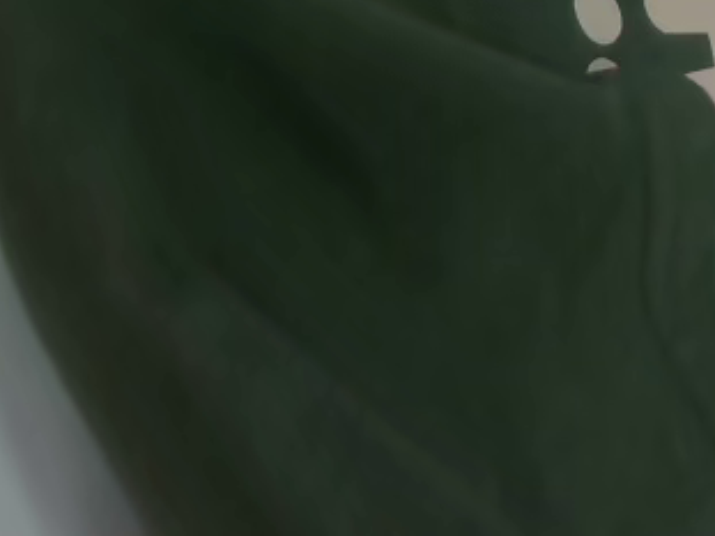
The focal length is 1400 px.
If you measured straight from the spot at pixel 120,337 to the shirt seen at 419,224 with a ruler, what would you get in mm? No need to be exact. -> 58 millimetres
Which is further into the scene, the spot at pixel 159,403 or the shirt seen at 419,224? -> the shirt seen at 419,224
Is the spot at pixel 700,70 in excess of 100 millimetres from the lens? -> yes
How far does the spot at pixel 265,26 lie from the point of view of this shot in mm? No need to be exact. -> 199 millimetres
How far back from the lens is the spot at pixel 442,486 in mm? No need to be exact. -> 213 millimetres
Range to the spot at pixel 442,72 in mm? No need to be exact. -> 216 millimetres
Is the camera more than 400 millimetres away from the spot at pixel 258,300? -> no
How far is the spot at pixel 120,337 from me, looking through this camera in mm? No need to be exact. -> 181 millimetres
